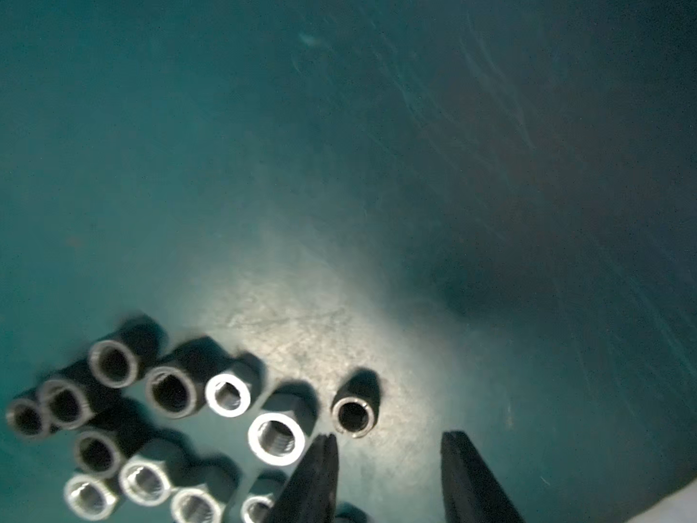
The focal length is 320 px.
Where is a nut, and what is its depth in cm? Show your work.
Position in the image: (153, 470)
Opposite edges: (132, 456), (175, 489)
Span in pixels = sqrt((175 - 132)^2 + (489 - 456)^2) = 54 px
Physical span: about 2.3 cm
Depth = focal length * physical span / span in pixels = 320 * 2.3 / 54 = 13.6 cm
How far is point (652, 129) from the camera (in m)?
0.11
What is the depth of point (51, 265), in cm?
14.0
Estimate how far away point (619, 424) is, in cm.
13.1
